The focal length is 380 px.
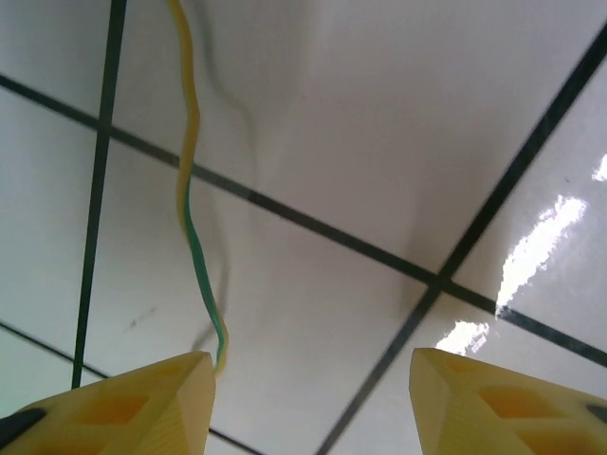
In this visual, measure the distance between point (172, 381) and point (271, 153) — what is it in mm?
57

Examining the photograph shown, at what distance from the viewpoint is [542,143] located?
79 millimetres

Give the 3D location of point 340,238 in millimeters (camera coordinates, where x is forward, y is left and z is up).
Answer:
(99, -10, -2)

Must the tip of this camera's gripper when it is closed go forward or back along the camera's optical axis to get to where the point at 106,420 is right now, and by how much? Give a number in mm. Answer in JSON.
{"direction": "back", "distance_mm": 23}

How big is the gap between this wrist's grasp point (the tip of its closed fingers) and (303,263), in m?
0.028

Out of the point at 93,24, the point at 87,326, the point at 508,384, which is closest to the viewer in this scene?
the point at 508,384

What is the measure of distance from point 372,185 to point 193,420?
0.219 feet

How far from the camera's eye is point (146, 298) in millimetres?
125

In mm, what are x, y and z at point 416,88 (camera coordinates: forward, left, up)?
(81, -25, 31)

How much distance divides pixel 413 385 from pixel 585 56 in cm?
7.9

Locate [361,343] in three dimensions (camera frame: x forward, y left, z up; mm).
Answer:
(111, -17, -33)

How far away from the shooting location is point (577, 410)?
61mm

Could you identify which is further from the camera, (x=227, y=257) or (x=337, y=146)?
(x=227, y=257)

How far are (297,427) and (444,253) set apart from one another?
0.084 meters

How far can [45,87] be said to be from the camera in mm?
103

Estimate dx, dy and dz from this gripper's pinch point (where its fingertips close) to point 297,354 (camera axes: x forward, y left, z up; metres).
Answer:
(0.026, 0.004, -0.005)

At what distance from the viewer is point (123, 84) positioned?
0.097m

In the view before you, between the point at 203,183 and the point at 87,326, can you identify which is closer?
the point at 203,183

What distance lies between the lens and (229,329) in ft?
0.399

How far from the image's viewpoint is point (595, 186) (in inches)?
3.15

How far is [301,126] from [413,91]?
2.7 cm

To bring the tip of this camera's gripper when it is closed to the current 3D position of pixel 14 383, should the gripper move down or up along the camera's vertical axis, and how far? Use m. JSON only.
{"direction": "down", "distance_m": 0.033}

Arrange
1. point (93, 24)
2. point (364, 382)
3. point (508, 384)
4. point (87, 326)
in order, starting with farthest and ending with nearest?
point (87, 326)
point (364, 382)
point (93, 24)
point (508, 384)

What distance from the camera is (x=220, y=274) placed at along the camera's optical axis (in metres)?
0.114

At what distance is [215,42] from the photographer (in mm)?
87

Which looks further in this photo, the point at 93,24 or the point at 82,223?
the point at 82,223

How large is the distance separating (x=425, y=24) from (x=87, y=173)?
0.099 metres
